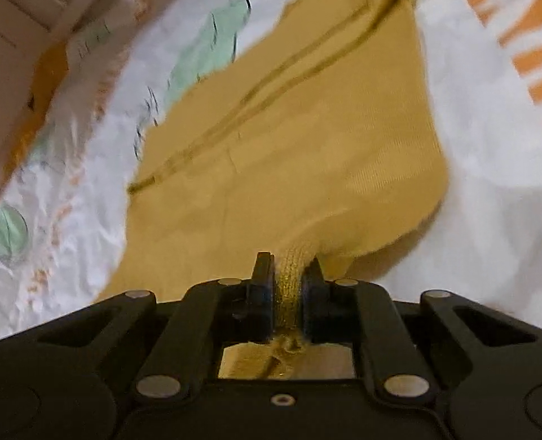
1. is point [339, 129] nearer to camera compared to point [437, 349]
No
2. Quick one: depth of point [105, 177]? Round it. Reply in plain English.
The depth is 64 cm.
3. Tell me by how much point [151, 243] is farther from the camera than point [420, 368]. Round it. Reply in plain English.
Point [151, 243] sits 35 cm further back.
4. What's the distance between point [420, 368] and point [201, 278]? Round it. Reply in plain English.
26 cm
5. What depth would a depth sensor at the camera report for point [201, 278]? Round it. Reply in plain English.
It's about 31 cm away.
6. What is the distance between the camera and point [33, 117]? Round it. Reply in plain English.
The depth is 117 cm.
7. Checking: how far is point [105, 177] from point [339, 129]? Round it. Reply in plain English.
Straight line: 48 cm.
